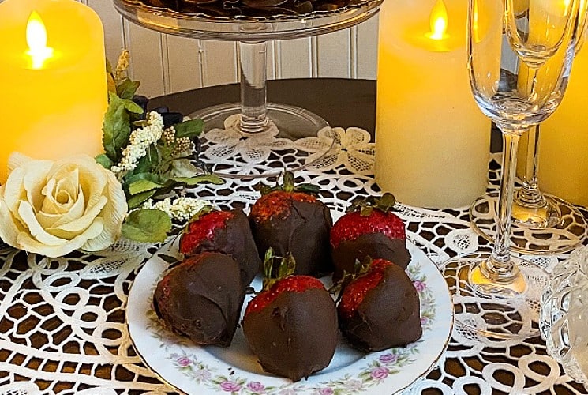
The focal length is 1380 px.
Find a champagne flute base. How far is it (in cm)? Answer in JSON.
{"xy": [495, 298], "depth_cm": 84.9}
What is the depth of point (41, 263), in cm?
88.2
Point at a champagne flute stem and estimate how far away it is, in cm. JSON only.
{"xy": [503, 218], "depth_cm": 84.0}
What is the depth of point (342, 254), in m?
0.814
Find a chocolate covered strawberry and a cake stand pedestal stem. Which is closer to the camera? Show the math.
Chocolate covered strawberry: at (292, 326), depth ≈ 73.6 cm
Cake stand pedestal stem: at (253, 87), depth ≈ 105.0 cm
Depths: 73.6 < 105.0
Closer: chocolate covered strawberry
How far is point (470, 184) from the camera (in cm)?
94.1
